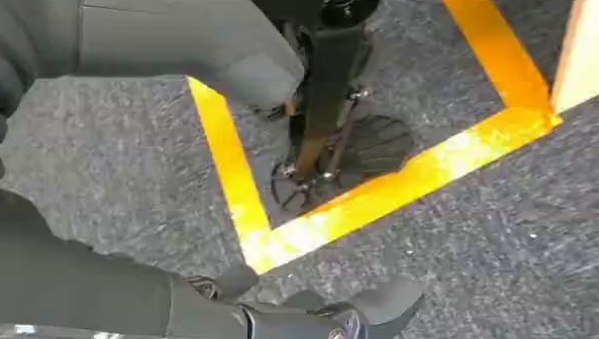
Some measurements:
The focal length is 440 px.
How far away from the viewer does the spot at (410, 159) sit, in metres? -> 0.663 m
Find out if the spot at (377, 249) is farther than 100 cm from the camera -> Nope
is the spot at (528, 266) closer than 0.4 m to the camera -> Nope
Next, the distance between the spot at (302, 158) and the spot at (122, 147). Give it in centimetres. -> 48.3 cm
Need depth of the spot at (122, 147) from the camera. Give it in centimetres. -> 89.9 cm
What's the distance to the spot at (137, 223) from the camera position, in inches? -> 32.8 in
